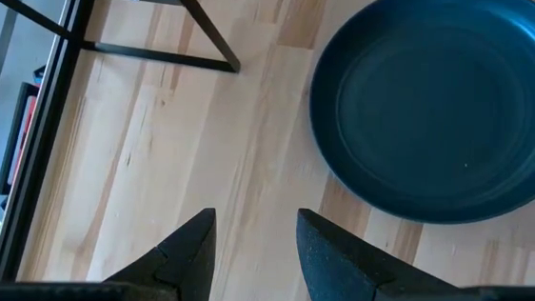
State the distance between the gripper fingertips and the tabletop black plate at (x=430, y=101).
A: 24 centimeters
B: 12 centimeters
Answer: A
